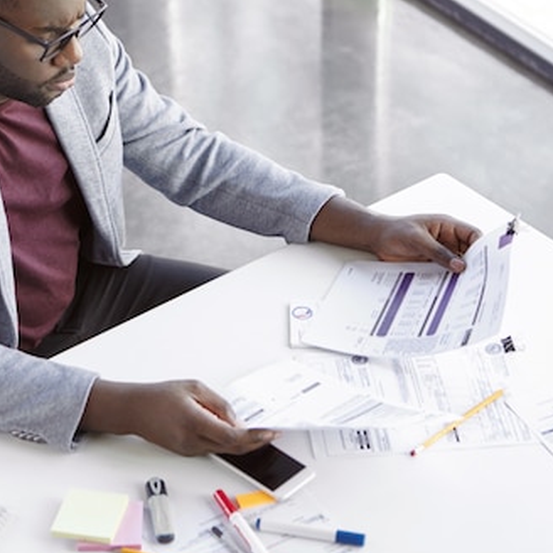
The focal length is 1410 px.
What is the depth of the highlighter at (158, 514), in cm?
187.3
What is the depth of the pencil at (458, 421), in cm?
200.8
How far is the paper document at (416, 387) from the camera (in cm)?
207.2
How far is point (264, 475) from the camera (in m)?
1.94
